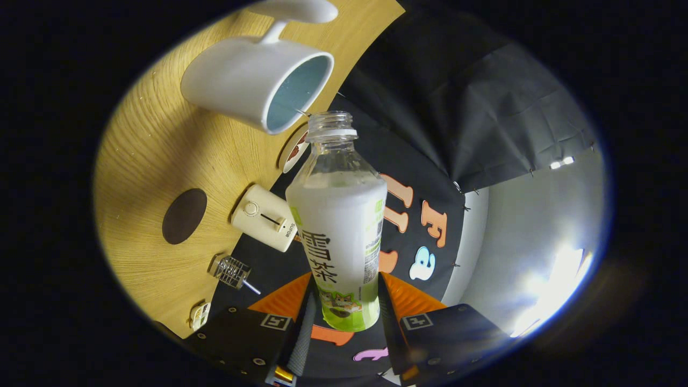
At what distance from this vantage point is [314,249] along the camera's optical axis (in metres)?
0.092

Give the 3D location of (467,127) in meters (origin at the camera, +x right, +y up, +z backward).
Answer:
(0.744, 0.528, -0.824)

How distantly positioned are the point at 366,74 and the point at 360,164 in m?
0.973

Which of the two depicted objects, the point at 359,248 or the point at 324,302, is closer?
the point at 359,248

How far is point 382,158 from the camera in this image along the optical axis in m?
0.937

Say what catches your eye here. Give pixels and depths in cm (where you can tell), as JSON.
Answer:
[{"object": "cream toaster-like appliance", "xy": [264, 217], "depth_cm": 35.5}, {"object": "dark round coaster", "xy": [185, 216]}, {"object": "wooden table", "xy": [150, 162]}, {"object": "clear plastic bottle", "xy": [339, 226]}, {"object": "white cup", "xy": [258, 80]}]

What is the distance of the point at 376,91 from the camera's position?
0.783m

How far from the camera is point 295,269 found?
1.919 ft

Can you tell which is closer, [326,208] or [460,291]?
[326,208]

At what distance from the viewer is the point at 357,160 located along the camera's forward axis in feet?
0.293

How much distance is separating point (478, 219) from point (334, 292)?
221.1cm

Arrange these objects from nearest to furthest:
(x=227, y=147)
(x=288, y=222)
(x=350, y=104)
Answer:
(x=227, y=147) → (x=288, y=222) → (x=350, y=104)

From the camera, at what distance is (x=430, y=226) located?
1003 mm

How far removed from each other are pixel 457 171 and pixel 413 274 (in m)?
0.936

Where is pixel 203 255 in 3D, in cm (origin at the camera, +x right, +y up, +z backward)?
(-32.0, -13.9, -26.9)

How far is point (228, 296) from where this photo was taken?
0.430 m

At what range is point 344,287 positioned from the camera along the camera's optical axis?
0.328 feet

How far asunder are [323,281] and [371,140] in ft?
3.142
